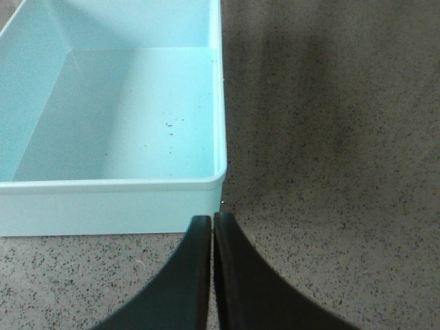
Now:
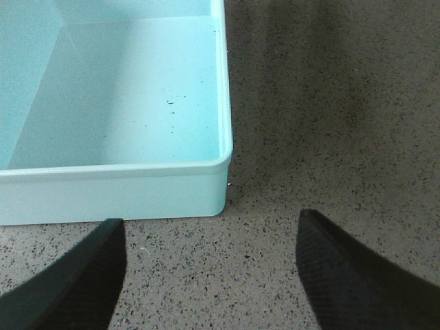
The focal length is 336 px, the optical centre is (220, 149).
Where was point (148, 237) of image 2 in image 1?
[144, 251]
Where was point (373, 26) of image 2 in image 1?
[358, 61]
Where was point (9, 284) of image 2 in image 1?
[8, 293]
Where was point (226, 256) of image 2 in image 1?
hidden
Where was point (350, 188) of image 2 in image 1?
[336, 208]
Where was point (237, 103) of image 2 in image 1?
[232, 127]
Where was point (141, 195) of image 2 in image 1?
[140, 208]
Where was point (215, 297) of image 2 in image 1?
hidden
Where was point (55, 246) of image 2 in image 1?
[54, 257]
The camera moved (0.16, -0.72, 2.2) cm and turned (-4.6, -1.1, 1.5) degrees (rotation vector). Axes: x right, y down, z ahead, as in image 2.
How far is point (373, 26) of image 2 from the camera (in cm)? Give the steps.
Match in image 1: (358, 61)
Lens distortion: small
Corrected for the turn = (358, 61) rotated by (4.6, 1.1, -1.5) degrees = (366, 27)
Parallax in x = 366 − 373 = -7 px, too small to triangulate
Estimated depth ≈ 43.8 cm
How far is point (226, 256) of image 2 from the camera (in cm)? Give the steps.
Match in image 1: hidden, so can't triangulate
Estimated depth ≈ 28.2 cm
